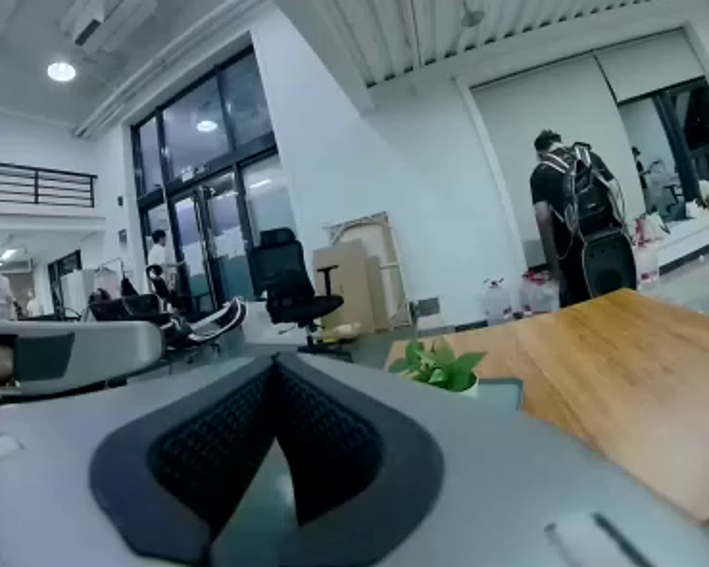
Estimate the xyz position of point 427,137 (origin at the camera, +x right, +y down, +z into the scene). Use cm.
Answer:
(87.2, -156.6, 299.2)

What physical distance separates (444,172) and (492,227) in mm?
777

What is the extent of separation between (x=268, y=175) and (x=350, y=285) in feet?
6.678

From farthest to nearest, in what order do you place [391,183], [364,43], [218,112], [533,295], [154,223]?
[154,223] > [218,112] > [391,183] > [533,295] > [364,43]

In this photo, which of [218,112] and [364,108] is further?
[218,112]

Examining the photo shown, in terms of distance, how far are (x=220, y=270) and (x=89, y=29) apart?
4249mm

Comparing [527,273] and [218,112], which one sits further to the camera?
[218,112]

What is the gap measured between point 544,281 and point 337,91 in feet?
10.082

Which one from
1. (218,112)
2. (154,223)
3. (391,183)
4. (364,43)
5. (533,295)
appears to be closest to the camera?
(364,43)

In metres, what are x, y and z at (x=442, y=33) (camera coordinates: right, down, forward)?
(1.012, -2.326, 2.205)

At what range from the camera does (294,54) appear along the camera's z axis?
121.93 inches

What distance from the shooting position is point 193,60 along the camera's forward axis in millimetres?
3371

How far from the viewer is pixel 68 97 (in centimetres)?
319.2

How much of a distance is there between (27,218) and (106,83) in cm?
317.8

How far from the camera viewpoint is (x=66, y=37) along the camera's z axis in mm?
2020

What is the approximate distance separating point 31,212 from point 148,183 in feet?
8.218

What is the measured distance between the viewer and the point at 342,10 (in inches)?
63.25

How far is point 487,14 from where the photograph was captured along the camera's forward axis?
2004mm

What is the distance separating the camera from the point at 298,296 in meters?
2.702

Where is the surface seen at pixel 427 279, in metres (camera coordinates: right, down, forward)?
(0.798, -0.030, 3.272)

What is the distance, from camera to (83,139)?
4.192 m

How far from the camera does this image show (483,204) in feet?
9.873

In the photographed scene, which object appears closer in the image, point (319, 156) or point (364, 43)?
point (364, 43)
